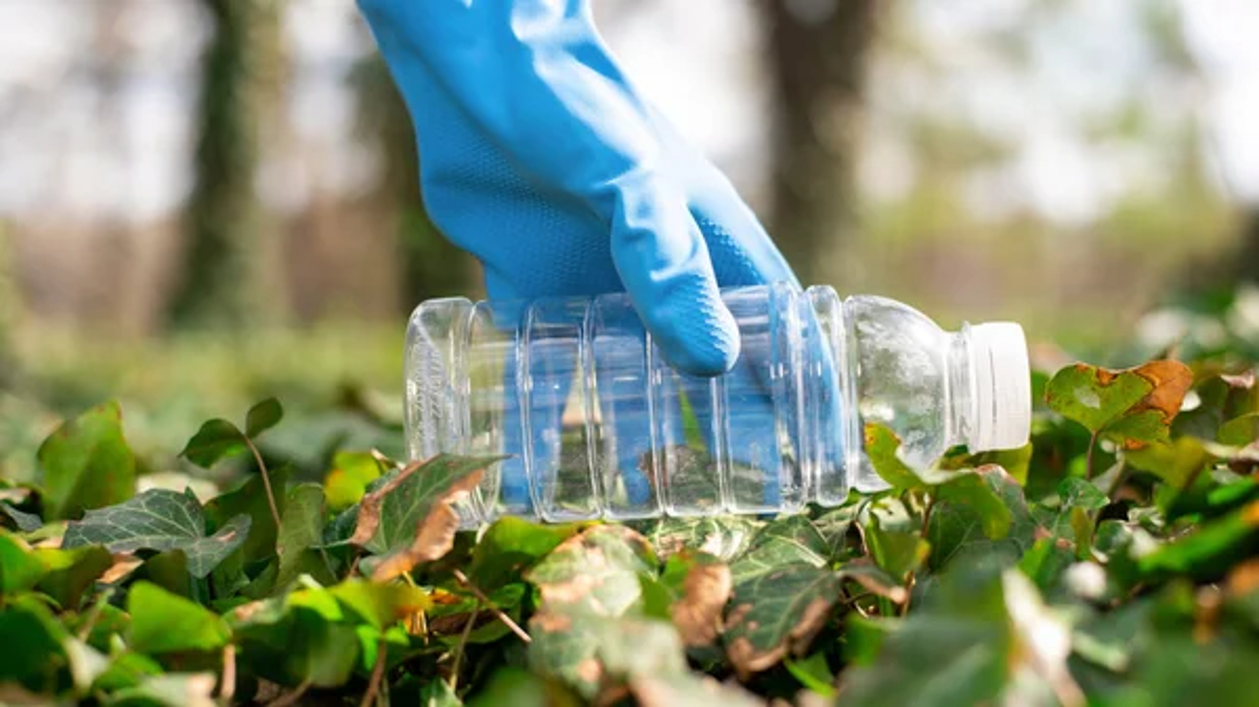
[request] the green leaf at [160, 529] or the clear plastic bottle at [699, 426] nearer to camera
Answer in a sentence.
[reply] Of the green leaf at [160, 529] and the clear plastic bottle at [699, 426], the one in front from the camera's view is the green leaf.
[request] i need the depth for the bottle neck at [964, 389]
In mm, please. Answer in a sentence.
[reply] From the viewpoint of this photo, the bottle neck at [964, 389] is 601 millimetres away.
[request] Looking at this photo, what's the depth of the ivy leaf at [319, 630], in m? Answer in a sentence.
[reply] Measured from the camera, the ivy leaf at [319, 630] is 0.450 metres away.
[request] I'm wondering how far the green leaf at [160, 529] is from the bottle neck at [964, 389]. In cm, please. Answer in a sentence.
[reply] A string stretched from the bottle neck at [964, 389] to the green leaf at [160, 529] would measure 24.6 centimetres.
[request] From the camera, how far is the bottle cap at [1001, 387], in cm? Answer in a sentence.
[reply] Along the camera's viewing axis, the bottle cap at [1001, 387] is 56.3 centimetres out.
